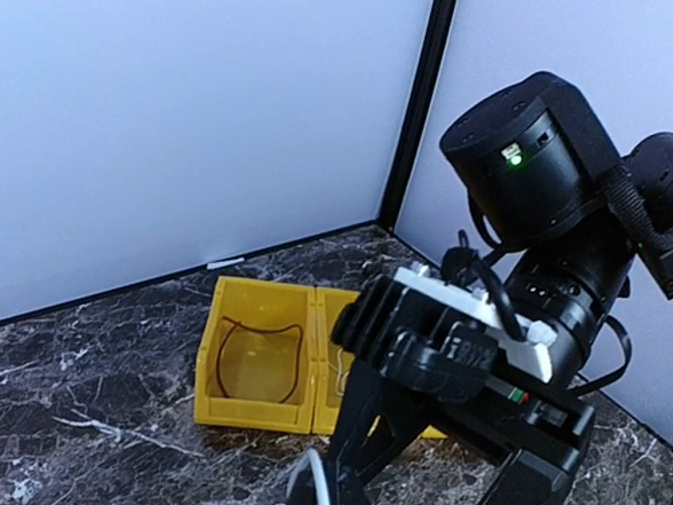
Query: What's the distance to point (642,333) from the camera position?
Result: 0.600 m
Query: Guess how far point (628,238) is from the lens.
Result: 0.205 m
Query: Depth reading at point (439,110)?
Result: 0.814 m
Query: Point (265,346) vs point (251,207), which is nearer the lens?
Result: point (265,346)
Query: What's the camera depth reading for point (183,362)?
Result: 0.517 m
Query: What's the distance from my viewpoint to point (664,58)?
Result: 0.485 m
